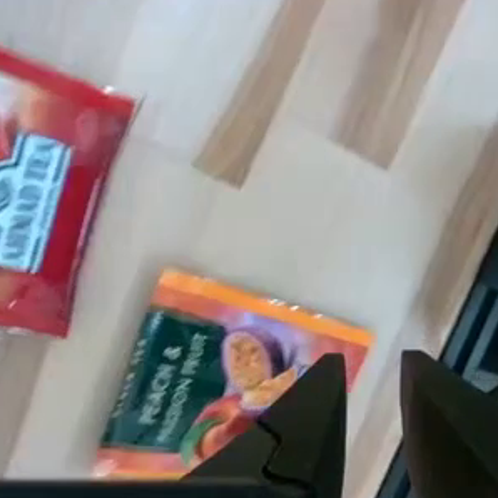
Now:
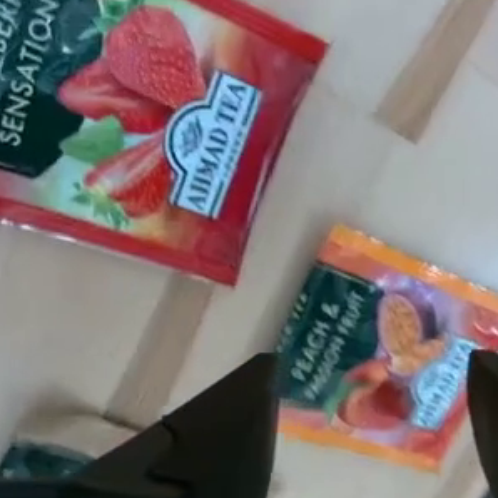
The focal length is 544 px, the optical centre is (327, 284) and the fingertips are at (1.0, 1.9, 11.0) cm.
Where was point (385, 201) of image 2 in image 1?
[216, 242]
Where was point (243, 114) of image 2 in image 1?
[53, 171]
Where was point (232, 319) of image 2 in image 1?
[70, 372]
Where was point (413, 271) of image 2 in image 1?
[255, 307]
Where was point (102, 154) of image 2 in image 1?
out of view
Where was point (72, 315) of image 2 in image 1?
out of view
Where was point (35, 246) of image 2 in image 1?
out of view
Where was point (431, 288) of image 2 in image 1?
[276, 322]
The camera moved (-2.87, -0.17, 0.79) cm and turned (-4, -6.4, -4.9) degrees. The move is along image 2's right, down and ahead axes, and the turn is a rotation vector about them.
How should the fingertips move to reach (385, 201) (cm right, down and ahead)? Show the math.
Match in image 1: (216, 242)
Lens distortion: small
With the camera's turn undone = (216, 242) rotated by (4, 6.4, 4.9) degrees = (283, 198)
Shift in x = 283 − 385 = -102 px
Pixels from centre = 283 − 327 = -44 px
Depth = (focal length × move right − pixels from centre × move ahead) ÷ shift = (544 × (-2.87) − (-44) × 0.79) ÷ (-102) = (-1561.28 − (-34.76)) ÷ (-102) = -1526.52 ÷ (-102) = 15.0 cm
Right of the camera = (x − centre x) × depth ÷ focal length = (385 − 327) × 15.0 ÷ 544 = 1.6 cm
Down from the camera = (y − centre y) × depth ÷ focal length = (201 − 284) × 15.0 ÷ 544 = -2.3 cm
From the fingertips = (right, down, depth) − fingertips = (1.6, -2.3, 15.0) − (1.0, 1.9, 11.0) = (0.6, -4.2, 4.0) cm
Between the fingers? no
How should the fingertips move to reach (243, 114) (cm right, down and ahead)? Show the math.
Match in image 1: (53, 171)
Lens distortion: small
With the camera's turn undone = (53, 171) rotated by (4, 6.4, 4.9) degrees = (133, 117)
Shift in x = 133 − 243 = -110 px
Pixels from centre = 133 − 327 = -194 px
Depth = (focal length × move right − pixels from centre × move ahead) ÷ shift = (544 × (-2.87) − (-194) × 0.79) ÷ (-110) = (-1561.28 − (-153.26)) ÷ (-110) = -1408.02 ÷ (-110) = 12.8 cm
Right of the camera = (x − centre x) × depth ÷ focal length = (243 − 327) × 12.8 ÷ 544 = -2.0 cm
Down from the camera = (y − centre y) × depth ÷ focal length = (114 − 284) × 12.8 ÷ 544 = -4.0 cm
From the fingertips = (right, down, depth) − fingertips = (-2.0, -4.0, 12.8) − (1.0, 1.9, 11.0) = (-3.0, -5.9, 1.8) cm
Between the fingers? no
